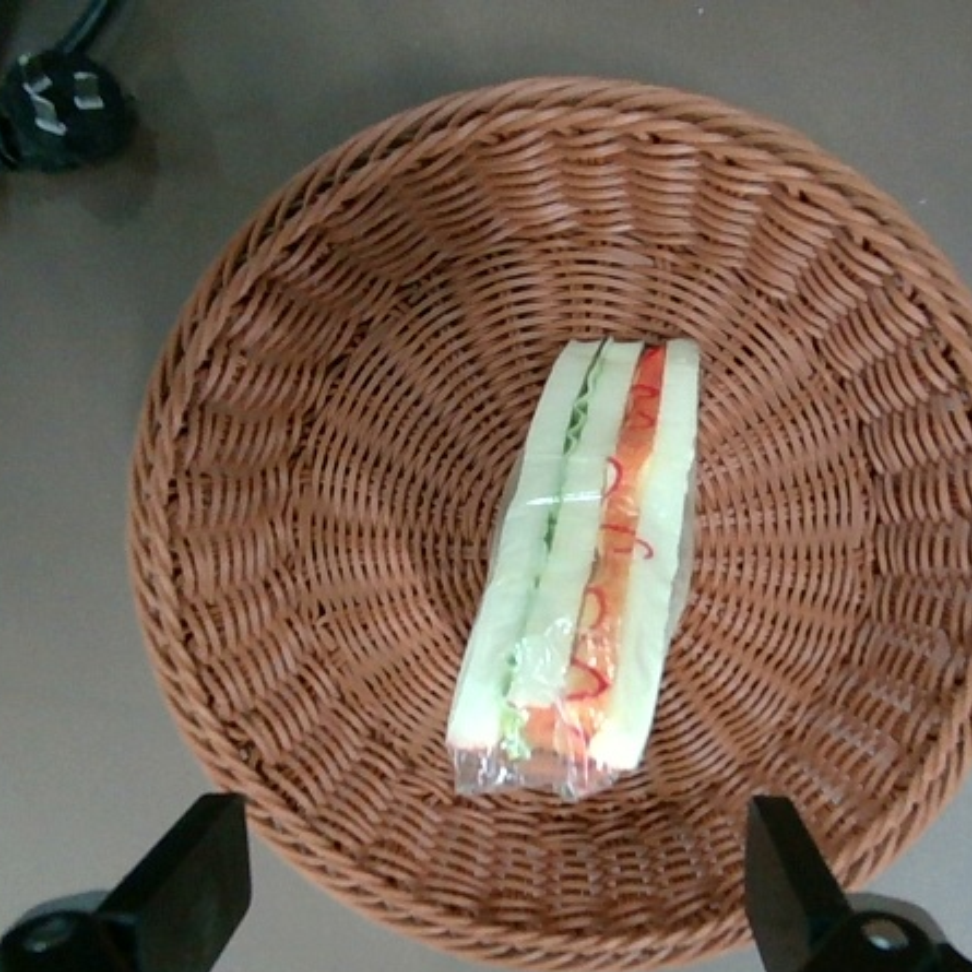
Input: I want to know how far the round brown wicker basket at column 359, row 354 is from the camera. Roughly is fine. Write numbers in words.
Output: thirty centimetres
Input: How far apart sideways are the gripper tips and the round brown wicker basket at column 359, row 354, and in what direction? Roughly is fine. Write numbers in words.
Output: left six centimetres
Input: Seen from my wrist camera, is the round brown wicker basket at column 359, row 354 above or below my line, and how far? Roughly is fine. Write numbers in words.
Output: up nine centimetres
